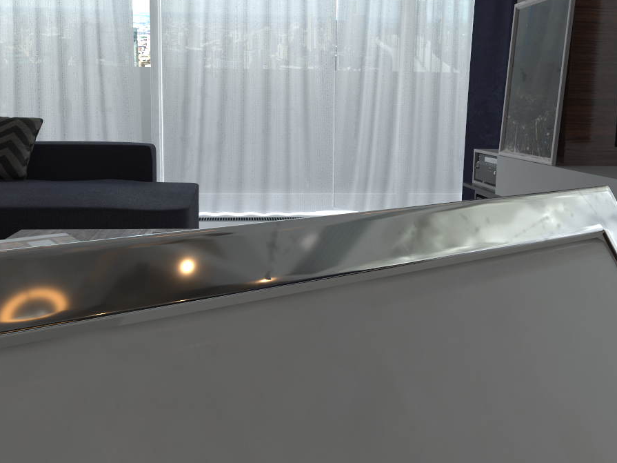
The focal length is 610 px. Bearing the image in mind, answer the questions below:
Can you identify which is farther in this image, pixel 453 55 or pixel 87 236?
pixel 453 55

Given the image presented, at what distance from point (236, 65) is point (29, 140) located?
4.48 feet

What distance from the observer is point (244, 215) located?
4011 millimetres

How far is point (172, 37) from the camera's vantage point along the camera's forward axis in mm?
3755

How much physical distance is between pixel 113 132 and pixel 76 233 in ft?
7.34

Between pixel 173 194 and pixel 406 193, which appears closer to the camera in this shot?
pixel 173 194

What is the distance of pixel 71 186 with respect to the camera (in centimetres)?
286

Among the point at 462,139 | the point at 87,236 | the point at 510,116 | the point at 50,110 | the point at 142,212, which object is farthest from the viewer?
the point at 462,139

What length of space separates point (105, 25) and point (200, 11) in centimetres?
61

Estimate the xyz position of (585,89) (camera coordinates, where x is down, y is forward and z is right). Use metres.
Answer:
(-0.56, 2.39, 1.09)

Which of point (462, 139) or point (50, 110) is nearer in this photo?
point (50, 110)

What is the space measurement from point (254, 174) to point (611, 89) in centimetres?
226

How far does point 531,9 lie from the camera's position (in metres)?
2.64

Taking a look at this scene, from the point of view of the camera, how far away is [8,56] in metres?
3.74

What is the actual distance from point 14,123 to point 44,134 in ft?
2.33

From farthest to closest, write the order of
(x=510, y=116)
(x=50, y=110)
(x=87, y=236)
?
(x=50, y=110), (x=510, y=116), (x=87, y=236)

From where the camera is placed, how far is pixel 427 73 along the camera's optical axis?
4001mm

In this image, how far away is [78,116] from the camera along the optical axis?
3.86 meters

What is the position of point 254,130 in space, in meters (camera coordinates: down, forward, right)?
(-0.67, 3.96, -0.36)

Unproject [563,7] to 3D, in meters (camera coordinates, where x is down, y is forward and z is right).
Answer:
(-0.89, 2.37, 1.01)

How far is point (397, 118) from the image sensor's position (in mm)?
4021

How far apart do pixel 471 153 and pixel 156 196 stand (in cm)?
226

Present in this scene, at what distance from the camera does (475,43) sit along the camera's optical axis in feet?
13.0
